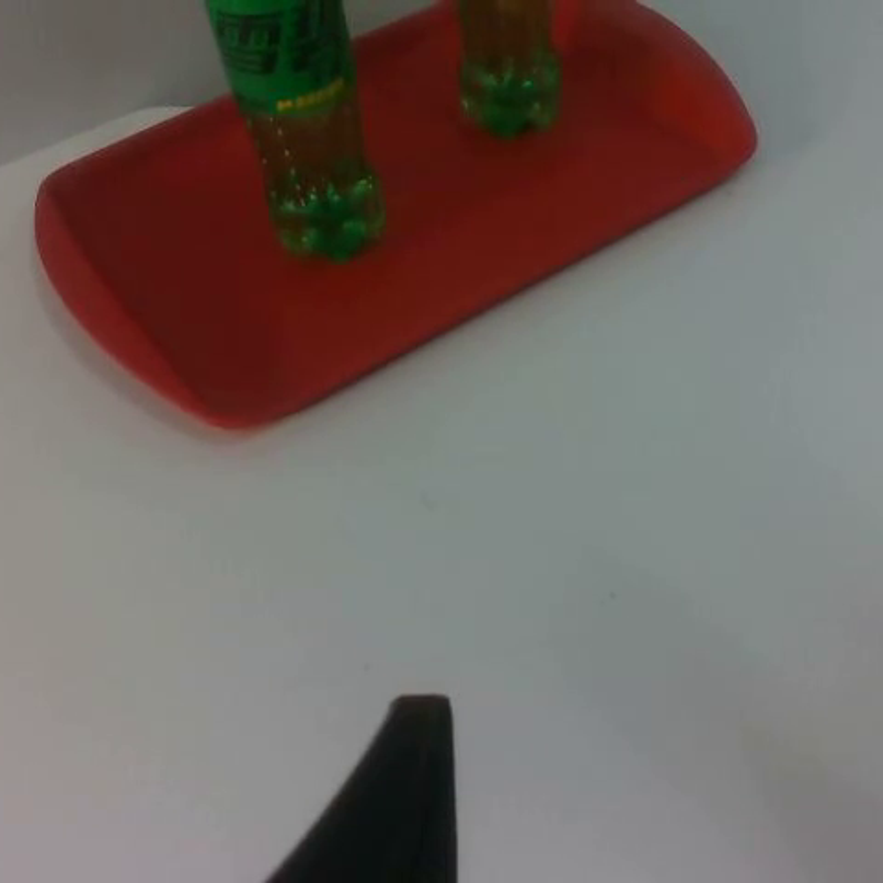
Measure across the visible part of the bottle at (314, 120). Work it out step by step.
True size ≈ 5.3 cm
Endpoints: (252, 135), (358, 111)
Apparent size = sqrt((358 - 252)^2 + (135 - 111)^2) = 109 px
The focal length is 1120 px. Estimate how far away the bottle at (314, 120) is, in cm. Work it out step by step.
Depth = focal length * true size / apparent size = 1120 * 5.3 / 109 = 54.5 cm
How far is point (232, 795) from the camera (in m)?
0.424
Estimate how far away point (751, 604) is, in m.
0.455
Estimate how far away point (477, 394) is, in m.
0.544
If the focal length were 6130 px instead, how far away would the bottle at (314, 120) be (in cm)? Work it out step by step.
Depth = focal length * true size / apparent size = 6130 * 5.3 / 109 = 298.1 cm
